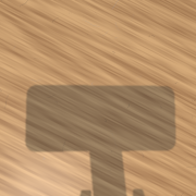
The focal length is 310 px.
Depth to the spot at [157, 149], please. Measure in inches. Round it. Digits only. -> 9
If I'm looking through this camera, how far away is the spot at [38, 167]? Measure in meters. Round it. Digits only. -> 0.21
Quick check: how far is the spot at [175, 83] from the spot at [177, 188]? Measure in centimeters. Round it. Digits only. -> 8
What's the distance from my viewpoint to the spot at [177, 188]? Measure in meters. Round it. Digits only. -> 0.21
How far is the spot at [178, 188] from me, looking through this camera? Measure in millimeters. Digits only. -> 213
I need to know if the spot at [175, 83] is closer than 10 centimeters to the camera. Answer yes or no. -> no
